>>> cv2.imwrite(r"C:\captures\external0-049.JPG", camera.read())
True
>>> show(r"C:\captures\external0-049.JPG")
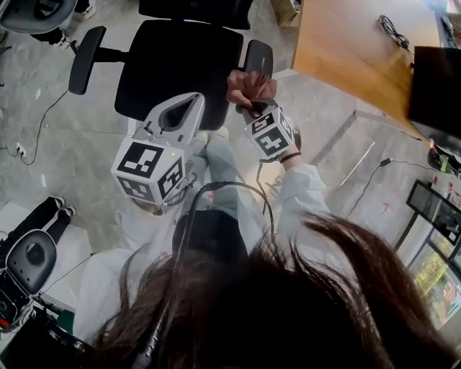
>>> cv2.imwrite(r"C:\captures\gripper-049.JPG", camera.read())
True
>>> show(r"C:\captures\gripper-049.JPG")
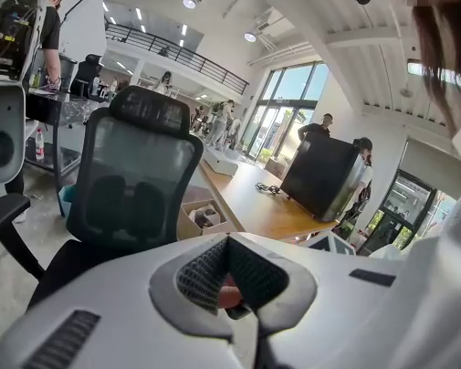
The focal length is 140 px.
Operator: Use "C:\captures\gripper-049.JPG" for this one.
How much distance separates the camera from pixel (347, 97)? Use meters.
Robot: Roughly 1.89 m
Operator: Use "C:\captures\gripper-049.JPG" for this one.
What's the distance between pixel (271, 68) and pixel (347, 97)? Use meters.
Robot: Roughly 4.52 m
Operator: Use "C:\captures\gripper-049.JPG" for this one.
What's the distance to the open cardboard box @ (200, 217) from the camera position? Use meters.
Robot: Roughly 1.32 m
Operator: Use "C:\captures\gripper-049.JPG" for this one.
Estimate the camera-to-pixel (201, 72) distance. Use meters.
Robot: Roughly 4.72 m
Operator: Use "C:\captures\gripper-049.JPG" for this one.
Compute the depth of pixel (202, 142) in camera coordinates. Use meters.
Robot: Roughly 0.64 m
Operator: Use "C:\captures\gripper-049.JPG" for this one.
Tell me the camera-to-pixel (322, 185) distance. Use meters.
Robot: Roughly 0.74 m
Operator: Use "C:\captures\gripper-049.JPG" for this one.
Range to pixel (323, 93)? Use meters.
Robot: Roughly 2.89 m
